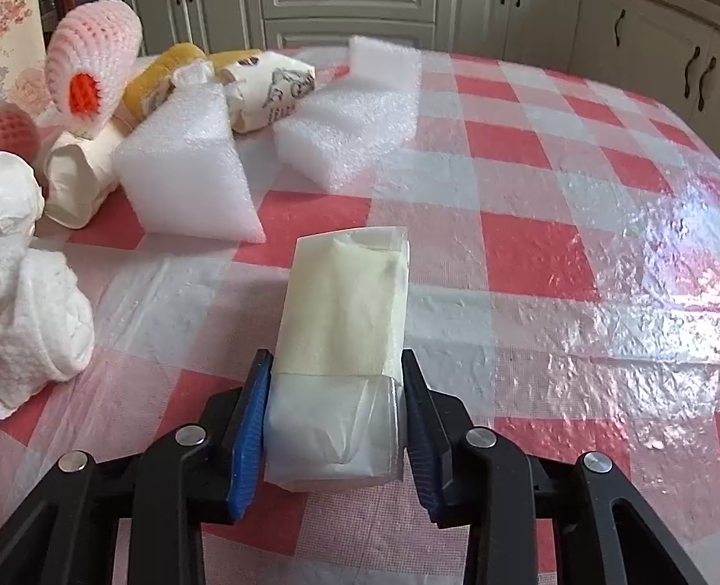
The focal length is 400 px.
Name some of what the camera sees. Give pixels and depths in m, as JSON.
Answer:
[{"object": "red-and-white checked tablecloth", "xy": [555, 240], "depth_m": 0.187}]

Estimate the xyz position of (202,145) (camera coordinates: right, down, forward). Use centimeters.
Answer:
(-6.5, -6.1, 14.8)

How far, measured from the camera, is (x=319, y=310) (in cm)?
11.6

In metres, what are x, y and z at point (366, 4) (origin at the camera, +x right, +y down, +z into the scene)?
(0.048, -1.143, 1.281)

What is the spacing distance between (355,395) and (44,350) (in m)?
0.107

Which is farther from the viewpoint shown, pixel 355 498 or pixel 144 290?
pixel 144 290

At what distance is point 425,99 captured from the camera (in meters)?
0.294

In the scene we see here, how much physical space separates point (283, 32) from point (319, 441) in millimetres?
1779

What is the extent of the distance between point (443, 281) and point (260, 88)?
0.544 feet

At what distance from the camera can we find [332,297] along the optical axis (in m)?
0.118

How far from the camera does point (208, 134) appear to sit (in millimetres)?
163

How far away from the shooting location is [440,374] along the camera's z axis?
14.0cm

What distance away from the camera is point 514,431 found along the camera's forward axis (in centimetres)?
12.5

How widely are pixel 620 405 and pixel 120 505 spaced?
16.4cm

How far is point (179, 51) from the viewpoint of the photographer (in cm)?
22.2

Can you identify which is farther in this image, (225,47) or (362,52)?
(225,47)

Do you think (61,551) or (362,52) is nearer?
(61,551)

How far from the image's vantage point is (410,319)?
15.5 cm
